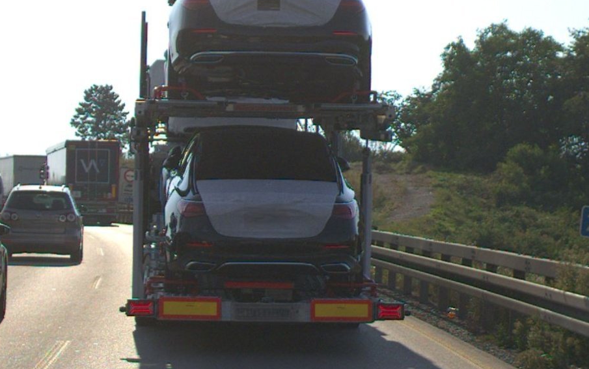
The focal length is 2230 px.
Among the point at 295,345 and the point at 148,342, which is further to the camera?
the point at 148,342

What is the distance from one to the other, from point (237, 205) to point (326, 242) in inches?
33.6

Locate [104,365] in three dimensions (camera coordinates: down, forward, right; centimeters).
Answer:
(151, 1876, -160)

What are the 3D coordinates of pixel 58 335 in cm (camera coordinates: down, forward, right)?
(149, 2218, -235)

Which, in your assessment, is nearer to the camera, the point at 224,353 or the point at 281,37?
the point at 281,37

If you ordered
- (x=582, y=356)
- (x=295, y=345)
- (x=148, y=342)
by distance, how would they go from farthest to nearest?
(x=148, y=342)
(x=295, y=345)
(x=582, y=356)

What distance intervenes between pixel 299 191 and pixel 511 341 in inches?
152

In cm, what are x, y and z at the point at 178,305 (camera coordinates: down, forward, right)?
(106, 1970, -103)

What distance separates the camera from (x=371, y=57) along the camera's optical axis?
65.1ft

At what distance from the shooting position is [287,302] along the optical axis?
70.6ft

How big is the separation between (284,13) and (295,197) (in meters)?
1.61

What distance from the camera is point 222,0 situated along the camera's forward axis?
19821 mm

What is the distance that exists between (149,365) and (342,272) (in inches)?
77.0

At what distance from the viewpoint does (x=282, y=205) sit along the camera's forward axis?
19630mm

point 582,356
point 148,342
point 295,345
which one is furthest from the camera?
point 148,342

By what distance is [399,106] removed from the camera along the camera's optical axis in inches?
800

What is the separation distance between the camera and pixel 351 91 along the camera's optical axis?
23923mm

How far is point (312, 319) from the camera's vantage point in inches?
783

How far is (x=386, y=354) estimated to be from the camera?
67.6ft

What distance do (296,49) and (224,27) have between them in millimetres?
677

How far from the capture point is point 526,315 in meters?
23.9

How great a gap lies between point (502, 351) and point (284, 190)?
3092 mm
